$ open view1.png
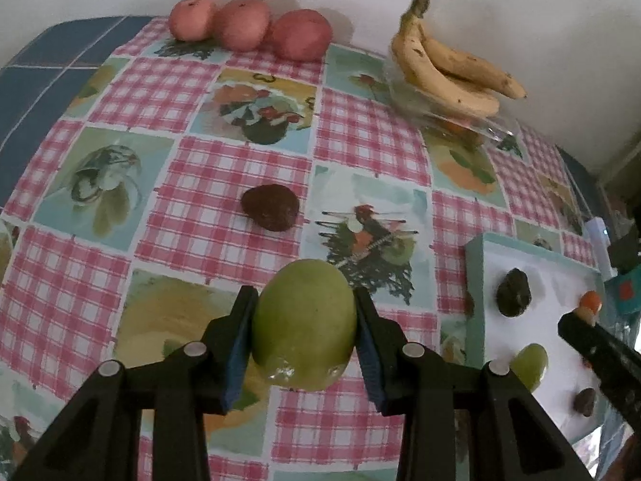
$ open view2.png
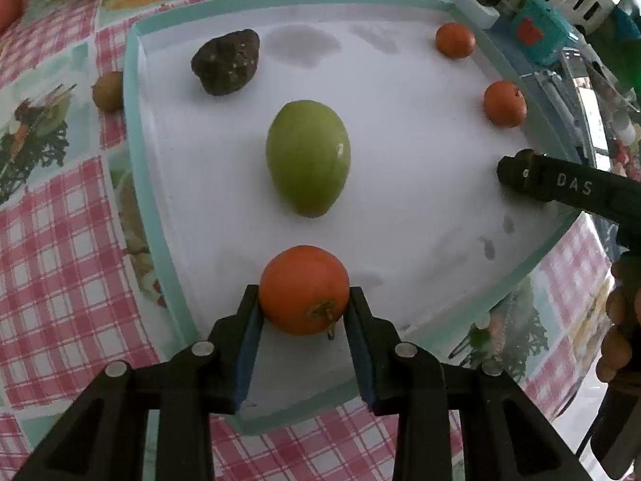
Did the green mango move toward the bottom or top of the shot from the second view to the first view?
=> bottom
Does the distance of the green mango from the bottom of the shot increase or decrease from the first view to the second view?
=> increase
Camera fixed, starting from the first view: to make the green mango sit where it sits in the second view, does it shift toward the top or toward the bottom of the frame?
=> toward the top
